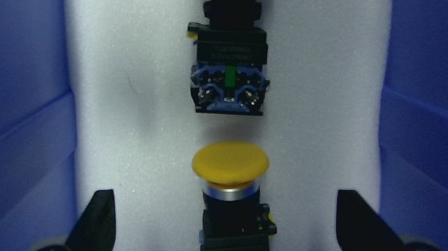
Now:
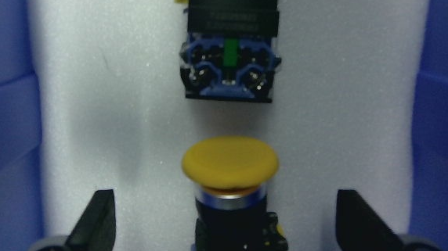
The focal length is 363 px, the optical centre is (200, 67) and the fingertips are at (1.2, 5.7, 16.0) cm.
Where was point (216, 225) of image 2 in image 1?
[219, 213]
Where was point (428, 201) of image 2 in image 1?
[394, 194]
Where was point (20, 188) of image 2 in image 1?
[61, 187]
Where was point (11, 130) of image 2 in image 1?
[55, 140]
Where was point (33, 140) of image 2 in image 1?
[70, 147]
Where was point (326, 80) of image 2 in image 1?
[308, 94]
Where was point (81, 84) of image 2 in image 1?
[109, 99]
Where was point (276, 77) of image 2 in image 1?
[267, 95]
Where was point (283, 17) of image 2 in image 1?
[272, 45]
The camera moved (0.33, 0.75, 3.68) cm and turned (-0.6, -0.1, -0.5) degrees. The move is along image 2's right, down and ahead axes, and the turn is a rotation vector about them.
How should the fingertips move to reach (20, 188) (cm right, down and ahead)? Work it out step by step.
In image 1: (61, 187)
Lens distortion: small
Without the rotation = (61, 187) rotated by (0.6, 0.1, 0.5) degrees = (61, 182)
Disparity in x = 61 − 20 = 41 px
Pixels from centre = 61 − 200 = -139 px
Depth = (focal length × move right − pixels from centre × move ahead) ÷ disparity = (363 × 0.33 − (-139) × 3.68) ÷ 41 = (119.79 − (-511.52)) ÷ 41 = 631.31 ÷ 41 = 15.4 cm
Right of the camera = (x − centre x) × depth ÷ focal length = (20 − 200) × 15.4 ÷ 363 = -7.6 cm
Down from the camera = (y − centre y) × depth ÷ focal length = (188 − 67) × 15.4 ÷ 363 = 5.1 cm
From the fingertips = (right, down, depth) − fingertips = (-7.6, 5.1, 15.4) − (1.2, 5.7, 16.0) = (-8.8, -0.6, -0.6) cm
Between the fingers? no
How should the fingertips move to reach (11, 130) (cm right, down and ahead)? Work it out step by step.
In image 1: (55, 140)
Lens distortion: small
Without the rotation = (55, 140) rotated by (0.6, 0.1, 0.5) degrees = (55, 135)
Disparity in x = 55 − 11 = 44 px
Pixels from centre = 55 − 200 = -145 px
Depth = (focal length × move right − pixels from centre × move ahead) ÷ disparity = (363 × 0.33 − (-145) × 3.68) ÷ 44 = (119.79 − (-533.6)) ÷ 44 = 653.39 ÷ 44 = 14.8 cm
Right of the camera = (x − centre x) × depth ÷ focal length = (11 − 200) × 14.8 ÷ 363 = -7.7 cm
Down from the camera = (y − centre y) × depth ÷ focal length = (130 − 67) × 14.8 ÷ 363 = 2.6 cm
From the fingertips = (right, down, depth) − fingertips = (-7.7, 2.6, 14.8) − (1.2, 5.7, 16.0) = (-8.9, -3.1, -1.2) cm
Between the fingers? no
